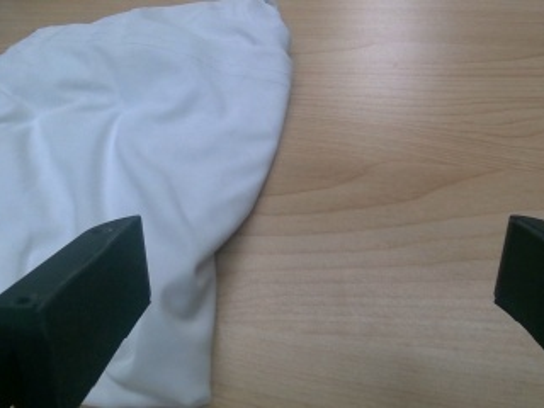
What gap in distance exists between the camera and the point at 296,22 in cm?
24.8

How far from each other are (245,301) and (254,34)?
0.152 meters

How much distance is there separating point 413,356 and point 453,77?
0.158 m

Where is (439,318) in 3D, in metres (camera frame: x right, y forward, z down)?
(0.064, 0.137, 0.044)

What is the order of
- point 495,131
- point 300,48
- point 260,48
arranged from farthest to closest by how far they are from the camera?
point 300,48, point 260,48, point 495,131

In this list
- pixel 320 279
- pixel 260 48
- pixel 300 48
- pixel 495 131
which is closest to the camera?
pixel 320 279

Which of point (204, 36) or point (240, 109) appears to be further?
point (204, 36)

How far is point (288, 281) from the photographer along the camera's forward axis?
0.495ft

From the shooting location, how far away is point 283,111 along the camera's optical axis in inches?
7.59

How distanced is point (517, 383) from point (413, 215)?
73 millimetres

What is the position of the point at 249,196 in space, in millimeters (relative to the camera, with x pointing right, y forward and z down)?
(-10, 164, -3)

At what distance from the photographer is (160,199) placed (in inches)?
5.97

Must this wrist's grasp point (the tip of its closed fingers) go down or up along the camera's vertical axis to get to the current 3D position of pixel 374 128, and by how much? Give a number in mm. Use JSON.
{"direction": "up", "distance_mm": 46}

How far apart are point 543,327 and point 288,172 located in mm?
125

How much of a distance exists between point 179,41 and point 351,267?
148 millimetres

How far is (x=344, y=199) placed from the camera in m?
0.169

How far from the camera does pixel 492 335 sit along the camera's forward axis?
13.2cm

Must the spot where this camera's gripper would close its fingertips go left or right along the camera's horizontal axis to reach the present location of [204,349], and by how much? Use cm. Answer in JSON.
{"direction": "left", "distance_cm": 3.8}

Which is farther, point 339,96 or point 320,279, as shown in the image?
point 339,96

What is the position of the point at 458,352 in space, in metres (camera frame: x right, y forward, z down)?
(0.068, 0.130, 0.054)

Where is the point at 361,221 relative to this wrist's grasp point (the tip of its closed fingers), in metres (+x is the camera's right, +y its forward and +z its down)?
(0.025, 0.050, 0.001)

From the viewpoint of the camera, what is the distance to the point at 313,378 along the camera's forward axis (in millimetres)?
131

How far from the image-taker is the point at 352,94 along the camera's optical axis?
20.6cm

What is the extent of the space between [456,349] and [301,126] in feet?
0.411

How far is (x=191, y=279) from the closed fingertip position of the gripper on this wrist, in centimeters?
5.2

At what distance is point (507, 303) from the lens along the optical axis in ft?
0.266

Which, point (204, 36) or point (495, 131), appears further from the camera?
point (204, 36)
